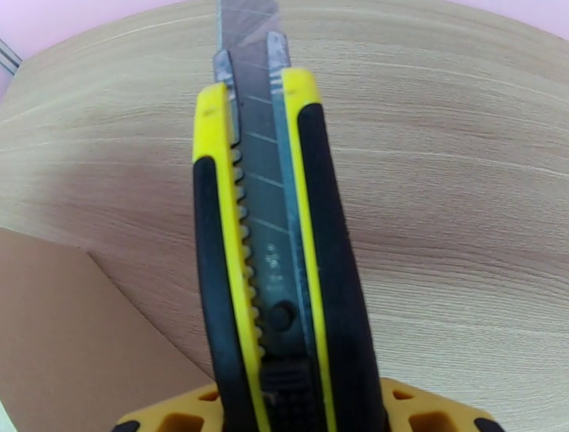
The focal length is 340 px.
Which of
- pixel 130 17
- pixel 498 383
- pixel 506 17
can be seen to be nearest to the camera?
pixel 498 383

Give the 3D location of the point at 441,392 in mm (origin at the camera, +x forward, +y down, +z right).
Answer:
(183, 119, 105)

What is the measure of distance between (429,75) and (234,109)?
0.242m

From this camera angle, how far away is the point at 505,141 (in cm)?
22.1

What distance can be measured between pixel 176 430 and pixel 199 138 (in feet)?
0.229

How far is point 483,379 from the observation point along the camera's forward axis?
0.584ft

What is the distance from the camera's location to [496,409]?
0.168 m

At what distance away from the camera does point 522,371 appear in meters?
0.172

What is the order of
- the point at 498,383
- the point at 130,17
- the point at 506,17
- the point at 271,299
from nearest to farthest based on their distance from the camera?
the point at 271,299 < the point at 498,383 < the point at 506,17 < the point at 130,17

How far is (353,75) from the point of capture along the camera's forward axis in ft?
0.854

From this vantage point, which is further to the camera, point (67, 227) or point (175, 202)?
point (67, 227)

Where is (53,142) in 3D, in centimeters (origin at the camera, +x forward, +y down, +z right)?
(32.0, -9.2, -28.1)

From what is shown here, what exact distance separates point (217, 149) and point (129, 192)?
236mm

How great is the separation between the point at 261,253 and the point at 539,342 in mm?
234

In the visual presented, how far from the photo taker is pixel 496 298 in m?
0.192

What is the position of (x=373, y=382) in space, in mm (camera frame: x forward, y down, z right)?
(58, 33, 17)

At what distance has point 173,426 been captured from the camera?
0.215 ft

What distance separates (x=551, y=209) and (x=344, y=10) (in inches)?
10.53

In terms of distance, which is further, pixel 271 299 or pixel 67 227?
pixel 67 227

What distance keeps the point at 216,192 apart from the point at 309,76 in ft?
0.110

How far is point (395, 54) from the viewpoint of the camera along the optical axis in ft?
0.853

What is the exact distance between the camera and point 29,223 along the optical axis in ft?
0.966

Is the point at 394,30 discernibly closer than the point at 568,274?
No
